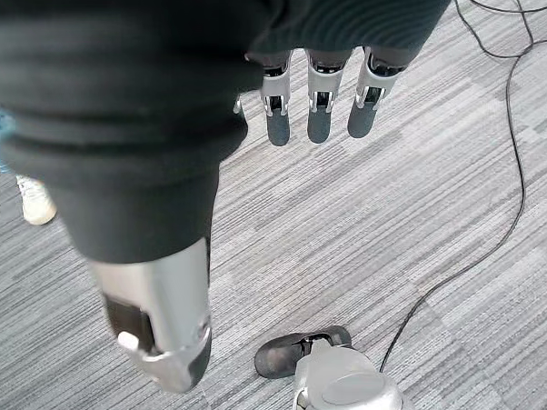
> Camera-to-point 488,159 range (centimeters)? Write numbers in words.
sixty-two centimetres
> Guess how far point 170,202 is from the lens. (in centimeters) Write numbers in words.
six centimetres
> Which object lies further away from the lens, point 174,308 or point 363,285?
point 363,285
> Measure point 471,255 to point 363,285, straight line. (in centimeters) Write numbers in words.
twenty-one centimetres
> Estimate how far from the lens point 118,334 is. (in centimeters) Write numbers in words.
seven centimetres
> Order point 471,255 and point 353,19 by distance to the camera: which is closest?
point 353,19
